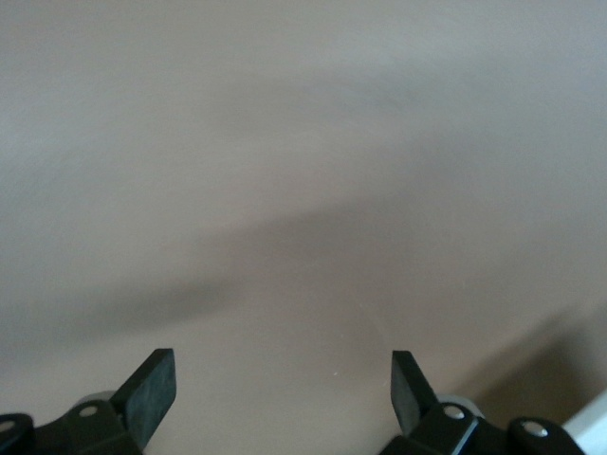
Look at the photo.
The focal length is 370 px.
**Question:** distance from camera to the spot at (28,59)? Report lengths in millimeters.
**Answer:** 198 mm

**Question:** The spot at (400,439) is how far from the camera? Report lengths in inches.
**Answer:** 3.4 in

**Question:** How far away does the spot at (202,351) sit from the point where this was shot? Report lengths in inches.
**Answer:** 10.8 in

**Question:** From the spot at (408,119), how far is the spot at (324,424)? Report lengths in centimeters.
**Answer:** 26.6 cm

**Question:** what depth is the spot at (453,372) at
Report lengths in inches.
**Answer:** 13.8 in

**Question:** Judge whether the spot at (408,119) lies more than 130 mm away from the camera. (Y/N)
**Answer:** Y

